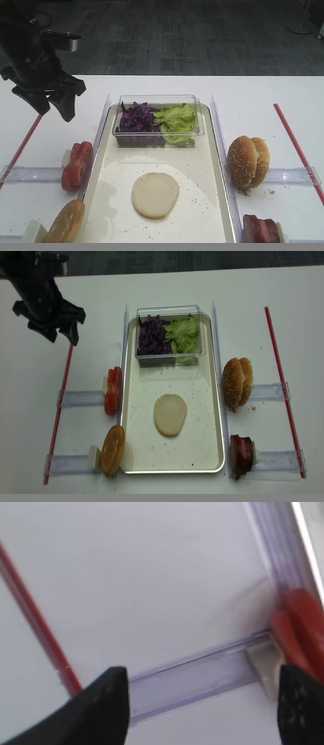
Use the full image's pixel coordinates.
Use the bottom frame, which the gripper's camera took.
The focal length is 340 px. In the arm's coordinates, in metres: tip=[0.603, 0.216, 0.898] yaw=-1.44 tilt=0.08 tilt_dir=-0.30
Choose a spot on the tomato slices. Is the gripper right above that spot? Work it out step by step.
Tomato slices: at (314, 649)
Where the gripper would land: (195, 600)
Error right in the picture ≈ 0.060 m
Error up in the picture ≈ -0.010 m
Picture right, in the arm's axes = (cos(yaw), sin(yaw)) = (cos(-1.44), sin(-1.44)) = (0.130, -0.991)
Picture up, in the arm's axes = (-sin(yaw), cos(yaw)) = (0.991, 0.130)
Move = error right * picture right + error up * picture up = 0.060 * (0.130, -0.991) + (-0.010) * (0.991, 0.130) = (-0.002, -0.061) m
Goal = tip + move = (0.603, 0.216) + (-0.002, -0.061) = (0.601, 0.155) m
Distance to move = sqrt((-0.002)^2 + (-0.061)^2) = 0.061 m
Lined up (within 0.02 m)? 0.061 >= 0.02, so no
